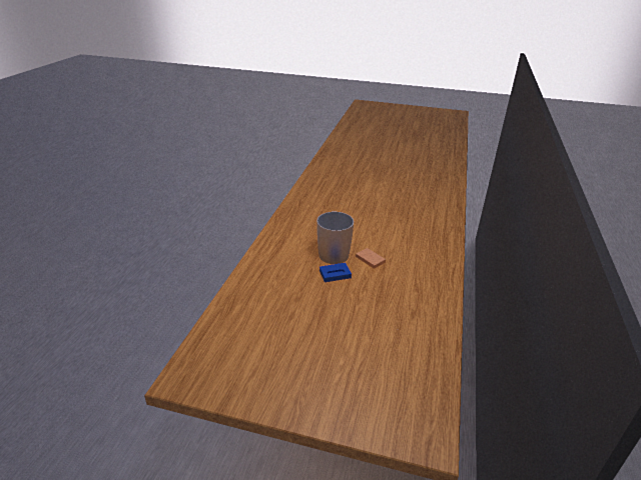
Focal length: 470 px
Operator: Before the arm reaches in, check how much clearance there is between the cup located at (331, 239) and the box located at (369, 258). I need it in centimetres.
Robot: 1.7
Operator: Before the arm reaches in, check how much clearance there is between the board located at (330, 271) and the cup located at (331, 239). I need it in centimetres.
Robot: 1.6
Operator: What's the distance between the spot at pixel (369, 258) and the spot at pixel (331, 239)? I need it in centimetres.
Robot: 12.3
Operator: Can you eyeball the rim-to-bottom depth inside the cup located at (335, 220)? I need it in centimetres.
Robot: 10.0
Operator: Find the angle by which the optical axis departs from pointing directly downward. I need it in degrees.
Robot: 57
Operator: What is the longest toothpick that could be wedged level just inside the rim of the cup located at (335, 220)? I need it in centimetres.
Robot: 9.0
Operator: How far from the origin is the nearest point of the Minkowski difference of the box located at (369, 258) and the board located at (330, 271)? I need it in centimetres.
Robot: 5.2
